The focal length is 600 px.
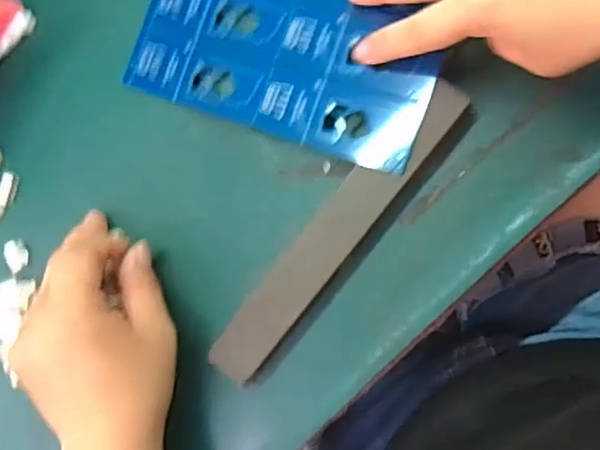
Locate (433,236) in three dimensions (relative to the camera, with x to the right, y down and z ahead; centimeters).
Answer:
(7.7, 0.7, 33.3)

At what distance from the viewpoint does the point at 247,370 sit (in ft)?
1.15

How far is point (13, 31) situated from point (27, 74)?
1.12 inches

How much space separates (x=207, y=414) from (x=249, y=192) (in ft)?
0.43

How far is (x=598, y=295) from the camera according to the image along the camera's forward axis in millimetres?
418

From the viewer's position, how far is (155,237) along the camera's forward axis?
39.5 centimetres

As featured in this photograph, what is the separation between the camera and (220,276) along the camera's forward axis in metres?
0.37

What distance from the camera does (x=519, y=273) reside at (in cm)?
45.7

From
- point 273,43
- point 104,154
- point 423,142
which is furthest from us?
point 104,154

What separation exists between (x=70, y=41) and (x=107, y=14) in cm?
3.1

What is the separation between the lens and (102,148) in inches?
16.11

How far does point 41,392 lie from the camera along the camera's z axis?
13.04 inches

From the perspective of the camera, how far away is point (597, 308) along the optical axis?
418 mm

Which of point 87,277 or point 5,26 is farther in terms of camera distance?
point 5,26

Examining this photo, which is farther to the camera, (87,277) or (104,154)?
(104,154)

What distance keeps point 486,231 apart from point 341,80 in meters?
0.12

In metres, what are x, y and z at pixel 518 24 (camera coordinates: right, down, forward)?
(0.105, -0.096, 0.275)

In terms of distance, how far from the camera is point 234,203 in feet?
1.24

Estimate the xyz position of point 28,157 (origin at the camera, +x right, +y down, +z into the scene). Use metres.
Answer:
(-0.172, -0.044, 0.423)

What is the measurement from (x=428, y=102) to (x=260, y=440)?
0.711 ft

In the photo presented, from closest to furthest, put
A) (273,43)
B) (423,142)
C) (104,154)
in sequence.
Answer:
(423,142), (273,43), (104,154)

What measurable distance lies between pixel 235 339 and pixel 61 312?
8.9cm

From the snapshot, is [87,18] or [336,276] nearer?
[336,276]
